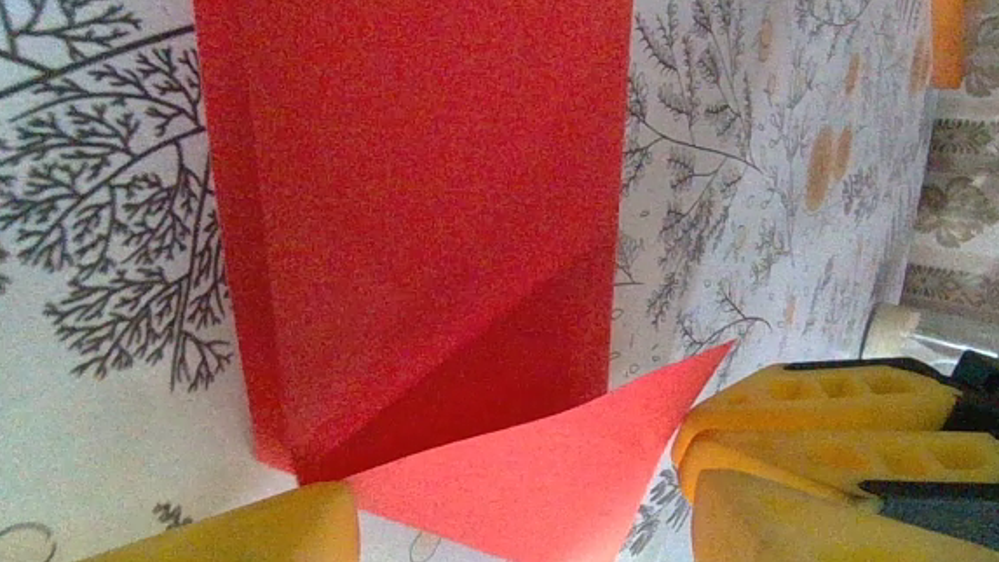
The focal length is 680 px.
jaw alignment to the red paper at [421, 14] = 2 centimetres to the left and 6 centimetres up
the red paper at [421, 14] approach depth from the jaw tips = 4 centimetres
